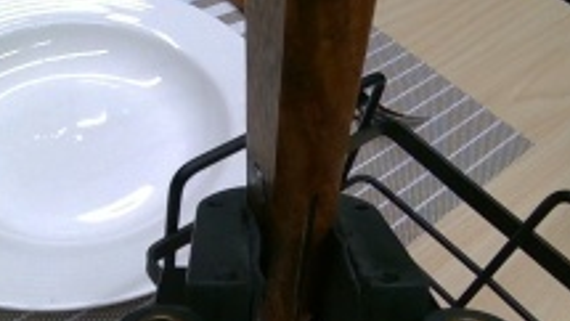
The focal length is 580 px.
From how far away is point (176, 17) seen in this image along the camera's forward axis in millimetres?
329

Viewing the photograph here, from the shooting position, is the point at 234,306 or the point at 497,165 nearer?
the point at 234,306

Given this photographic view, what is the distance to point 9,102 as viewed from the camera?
296 mm

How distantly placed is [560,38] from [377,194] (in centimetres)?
22.6

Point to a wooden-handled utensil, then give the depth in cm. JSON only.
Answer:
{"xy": [319, 54], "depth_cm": 7.3}

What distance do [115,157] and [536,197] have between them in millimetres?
235

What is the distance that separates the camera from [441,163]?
0.505 feet

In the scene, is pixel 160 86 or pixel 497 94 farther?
pixel 497 94

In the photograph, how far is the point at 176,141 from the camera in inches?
11.84

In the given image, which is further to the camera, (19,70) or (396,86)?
(396,86)

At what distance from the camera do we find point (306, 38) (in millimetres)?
71

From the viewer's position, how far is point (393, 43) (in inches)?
15.98

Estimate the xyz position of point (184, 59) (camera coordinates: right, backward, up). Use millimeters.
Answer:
(-56, -318, 55)

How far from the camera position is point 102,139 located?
11.56 inches

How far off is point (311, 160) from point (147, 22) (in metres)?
0.268

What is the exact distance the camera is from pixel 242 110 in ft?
0.969

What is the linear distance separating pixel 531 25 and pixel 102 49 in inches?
12.38

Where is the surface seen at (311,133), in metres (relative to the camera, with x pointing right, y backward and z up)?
(0.003, -0.080, 0.003)
